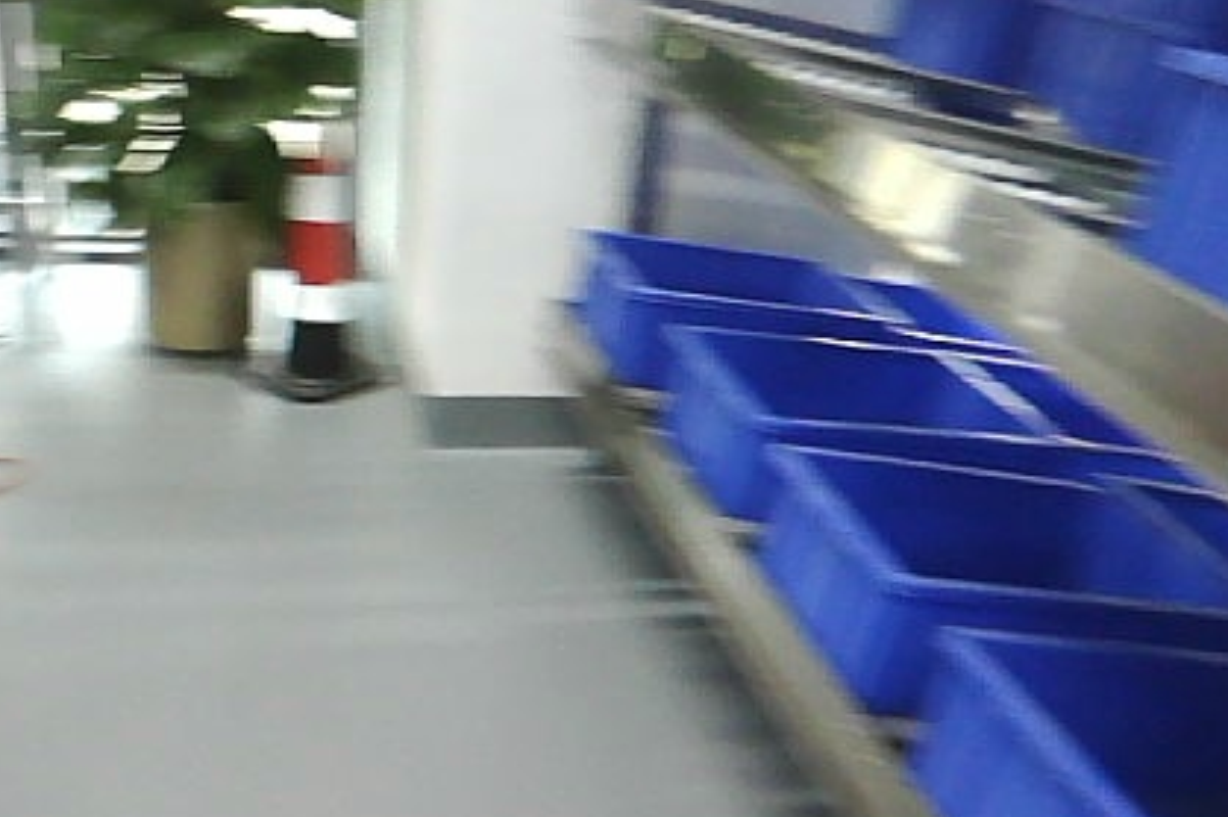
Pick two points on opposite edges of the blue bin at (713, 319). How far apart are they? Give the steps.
Physical span ≈ 48.9 cm
Edge pixels: (582, 304), (886, 340)
Span in the image = sqrt((886 - 582)^2 + (340 - 304)^2) = 306 px
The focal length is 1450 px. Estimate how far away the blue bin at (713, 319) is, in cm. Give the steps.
Depth = focal length * physical span / span in the image = 1450 * 48.9 / 306 = 231.7 cm
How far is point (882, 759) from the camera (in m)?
1.43
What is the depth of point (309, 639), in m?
2.17
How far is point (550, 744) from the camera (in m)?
1.99
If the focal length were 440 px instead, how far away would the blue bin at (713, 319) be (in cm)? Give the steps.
Depth = focal length * physical span / span in the image = 440 * 48.9 / 306 = 70.3 cm
